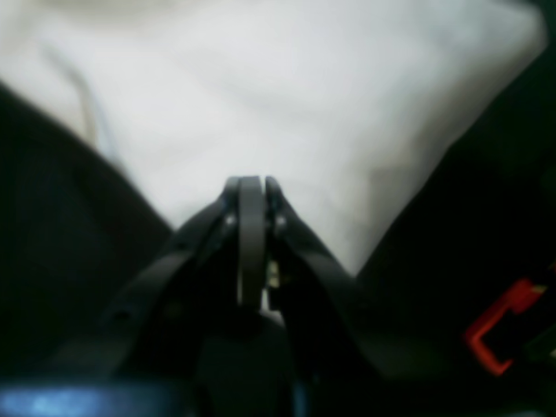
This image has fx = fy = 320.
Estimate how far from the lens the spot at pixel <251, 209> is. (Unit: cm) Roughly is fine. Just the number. 10
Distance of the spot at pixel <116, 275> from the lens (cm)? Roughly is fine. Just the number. 17
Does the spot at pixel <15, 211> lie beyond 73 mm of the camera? yes
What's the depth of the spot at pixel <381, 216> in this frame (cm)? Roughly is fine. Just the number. 19
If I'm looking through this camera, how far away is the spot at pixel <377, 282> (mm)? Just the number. 185
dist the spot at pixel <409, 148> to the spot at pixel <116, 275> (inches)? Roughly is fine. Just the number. 7
